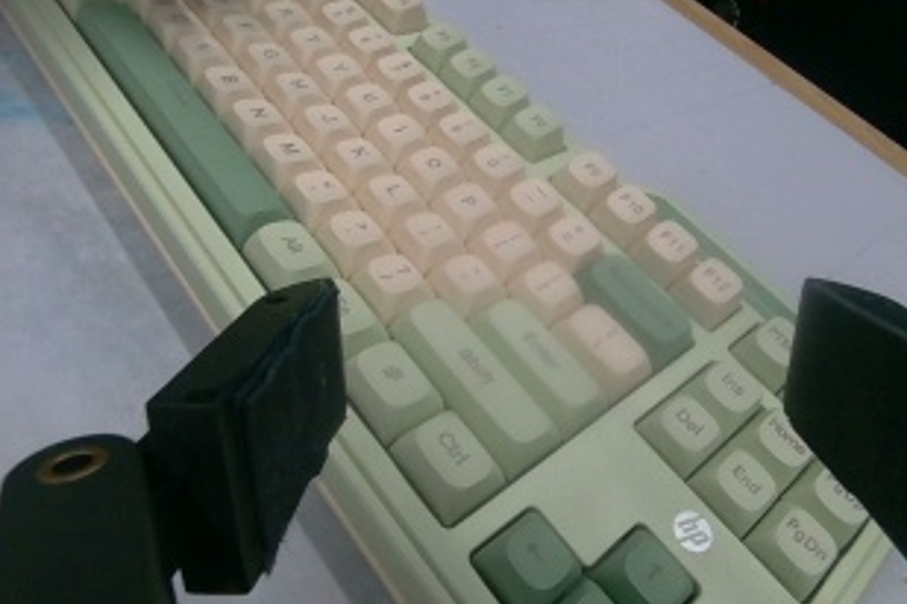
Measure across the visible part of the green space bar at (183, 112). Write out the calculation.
Actual size ≈ 1.8 cm
Edges: (154, 134), (201, 100)
Apparent size = √((201 - 154)² + (134 - 100)²) = 58 px
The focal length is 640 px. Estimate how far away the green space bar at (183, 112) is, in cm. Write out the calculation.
Depth = focal length × actual size / apparent size = 640 × 1.8 / 58 = 19.9 cm
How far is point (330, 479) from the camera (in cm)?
14.9
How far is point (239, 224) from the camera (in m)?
0.173
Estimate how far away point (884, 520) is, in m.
0.079
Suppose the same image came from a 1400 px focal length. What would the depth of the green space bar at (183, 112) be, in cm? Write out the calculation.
Depth = focal length × actual size / apparent size = 1400 × 1.8 / 58 = 43.4 cm
